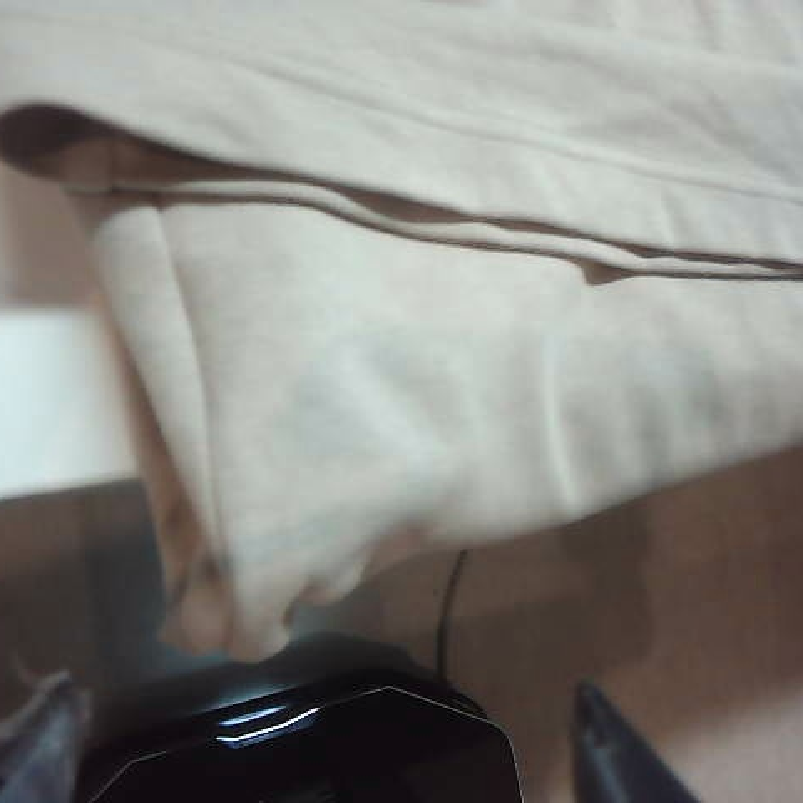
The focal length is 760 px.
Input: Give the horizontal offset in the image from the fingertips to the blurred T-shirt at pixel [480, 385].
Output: Close to 2.7 cm to the right.
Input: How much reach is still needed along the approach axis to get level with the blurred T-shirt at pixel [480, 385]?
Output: Around 7.8 cm forward.
